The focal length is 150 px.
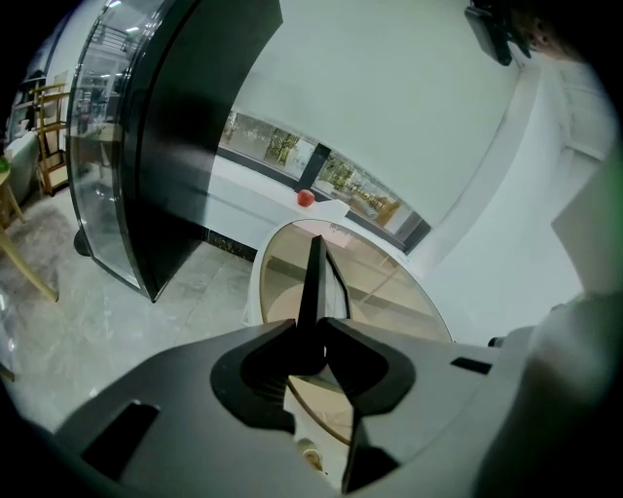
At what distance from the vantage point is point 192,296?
458 mm

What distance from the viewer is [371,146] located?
0.584 m

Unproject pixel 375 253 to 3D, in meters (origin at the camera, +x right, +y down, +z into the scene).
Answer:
(0.253, 0.021, 0.553)

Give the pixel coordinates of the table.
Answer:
(389, 302)

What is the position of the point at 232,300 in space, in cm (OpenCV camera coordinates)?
(-32.6, 21.5, 54.4)

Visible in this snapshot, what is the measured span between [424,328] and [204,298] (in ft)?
2.555

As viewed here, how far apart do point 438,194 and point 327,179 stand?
0.710 m

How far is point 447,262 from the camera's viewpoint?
738 millimetres

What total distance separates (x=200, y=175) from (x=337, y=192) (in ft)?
2.681

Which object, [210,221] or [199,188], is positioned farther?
[210,221]

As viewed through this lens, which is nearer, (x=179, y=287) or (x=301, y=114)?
(x=179, y=287)

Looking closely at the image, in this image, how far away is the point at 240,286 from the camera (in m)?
0.612

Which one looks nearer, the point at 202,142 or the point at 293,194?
the point at 202,142

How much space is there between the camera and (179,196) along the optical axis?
353mm

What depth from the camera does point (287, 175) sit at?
768mm

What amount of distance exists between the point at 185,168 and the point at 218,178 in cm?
18.2

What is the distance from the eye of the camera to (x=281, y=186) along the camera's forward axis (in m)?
0.738

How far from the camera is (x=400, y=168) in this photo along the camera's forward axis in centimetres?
63.3
